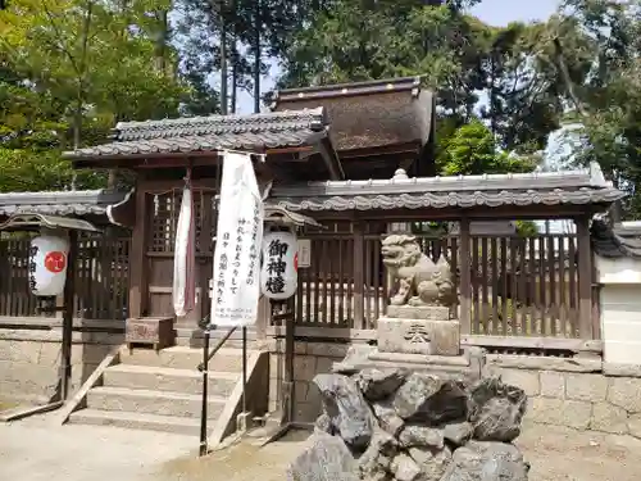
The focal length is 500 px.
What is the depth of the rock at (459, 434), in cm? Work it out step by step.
Endpoints: (442, 431), (472, 431)
Actual size: about 27.2 cm
Size in the image = 472 - 442 = 30 px
Distance = focal length * actual size / size in the image = 500 * 27.2 / 30 = 453.3 cm
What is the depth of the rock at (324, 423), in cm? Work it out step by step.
Endpoints: (313, 429), (334, 429)
Actual size: about 20.7 cm
Size in the image = 334 - 313 = 21 px
Distance = focal length * actual size / size in the image = 500 * 20.7 / 21 = 492.9 cm
